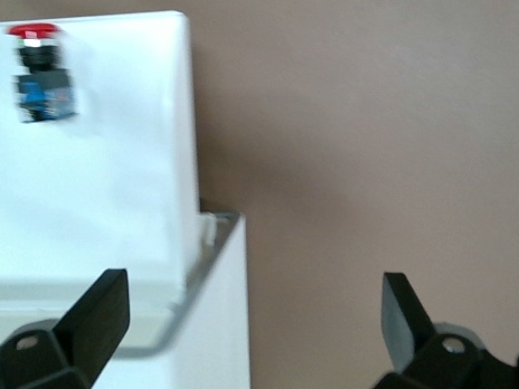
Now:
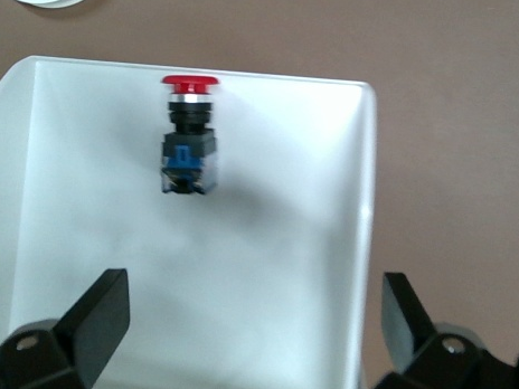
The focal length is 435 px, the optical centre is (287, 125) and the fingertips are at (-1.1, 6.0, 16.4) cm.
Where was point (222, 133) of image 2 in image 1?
[75, 72]
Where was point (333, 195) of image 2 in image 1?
[166, 109]
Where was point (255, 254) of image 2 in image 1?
[117, 166]
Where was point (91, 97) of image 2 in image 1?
out of view
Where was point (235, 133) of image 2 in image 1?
[87, 70]
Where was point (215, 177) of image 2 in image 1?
[72, 107]
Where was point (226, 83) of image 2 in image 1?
[68, 28]
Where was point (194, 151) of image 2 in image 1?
[42, 86]
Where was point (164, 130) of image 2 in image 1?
[19, 72]
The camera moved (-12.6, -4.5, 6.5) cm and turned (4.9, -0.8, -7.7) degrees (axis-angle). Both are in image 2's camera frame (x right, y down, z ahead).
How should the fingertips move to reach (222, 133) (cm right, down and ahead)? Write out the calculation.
Same point in image 1: (75, 72)
Lens distortion: small
Without the rotation = (75, 72) rotated by (-4.9, 0.8, 7.7) degrees = (91, 83)
Parallax in x = 91 - 222 = -131 px
Pixels from centre = 91 - 287 = -196 px
Depth = (focal length * move right - pixels from centre * move ahead) / parallax = (435 * (-12.6) - (-196) * 6.5) / (-131) = (-5481 - (-1274)) / (-131) = -4207 / (-131) = 32.1 cm
Right of the camera = (x - centre x) * depth / focal length = (222 - 287) * 32.1 / 435 = -4.8 cm
Down from the camera = (y - centre y) * depth / focal length = (133 - 125) * 32.1 / 435 = 0.6 cm
Offset = (right, down, depth) - fingertips = (-4.8, 0.6, 32.1) - (-1.1, 6.0, 16.4) = (-3.7, -5.4, 15.7) cm
Is that point where the fingertips would close? no
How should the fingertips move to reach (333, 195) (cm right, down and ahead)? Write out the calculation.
Same point in image 1: (166, 109)
Lens distortion: small
Without the rotation = (166, 109) rotated by (-4.9, 0.8, 7.7) degrees = (173, 131)
Parallax in x = 173 - 333 = -160 px
Pixels from centre = 173 - 287 = -114 px
Depth = (focal length * move right - pixels from centre * move ahead) / parallax = (435 * (-12.6) - (-114) * 6.5) / (-160) = (-5481 - (-741)) / (-160) = -4740 / (-160) = 29.6 cm
Right of the camera = (x - centre x) * depth / focal length = (333 - 287) * 29.6 / 435 = 3.1 cm
Down from the camera = (y - centre y) * depth / focal length = (195 - 125) * 29.6 / 435 = 4.8 cm
Offset = (right, down, depth) - fingertips = (3.1, 4.8, 29.6) - (-1.1, 6.0, 16.4) = (4.2, -1.2, 13.2) cm
Is that point where the fingertips would close? no
